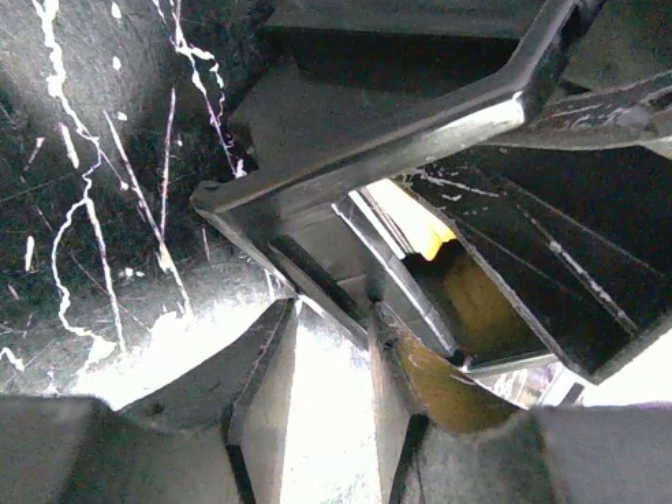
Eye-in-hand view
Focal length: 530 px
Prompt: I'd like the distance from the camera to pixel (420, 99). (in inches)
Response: 4.1 inches.

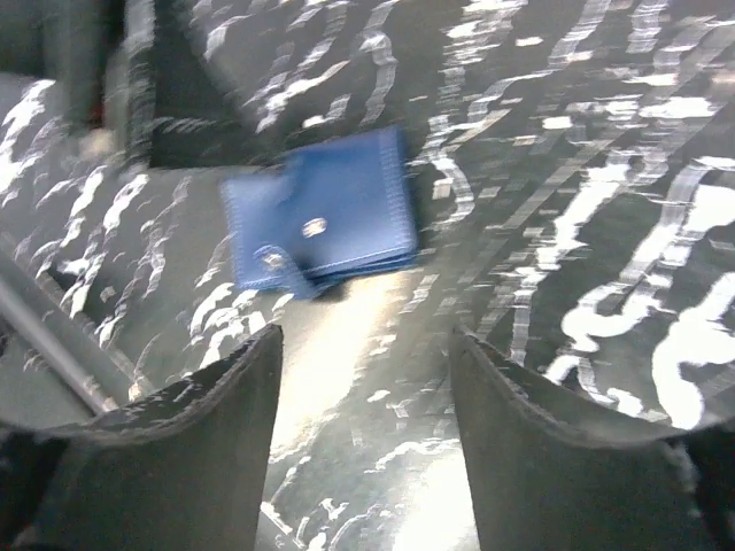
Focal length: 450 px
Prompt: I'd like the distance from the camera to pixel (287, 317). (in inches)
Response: 10.1 inches.

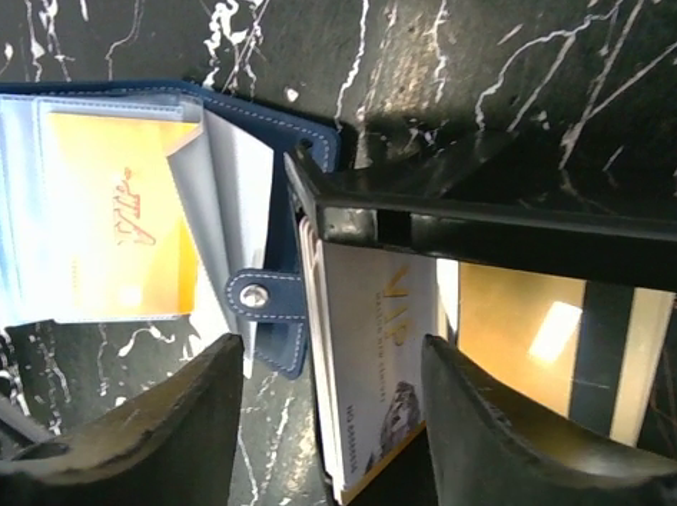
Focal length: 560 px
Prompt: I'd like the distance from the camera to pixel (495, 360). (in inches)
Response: 7.4 inches.

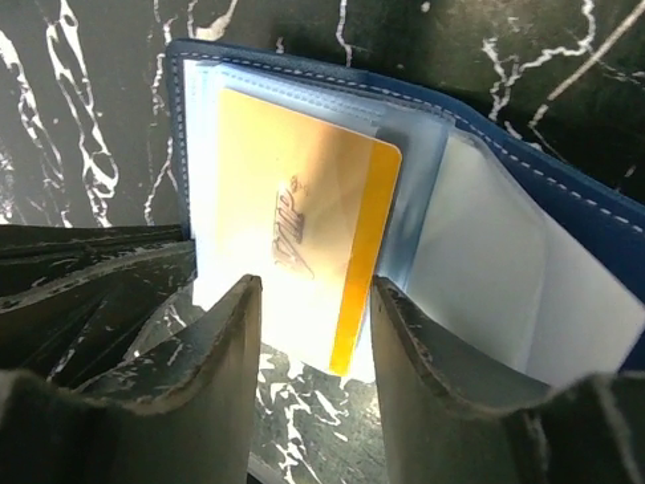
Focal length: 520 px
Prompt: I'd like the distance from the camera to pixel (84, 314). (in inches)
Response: 6.0 inches.

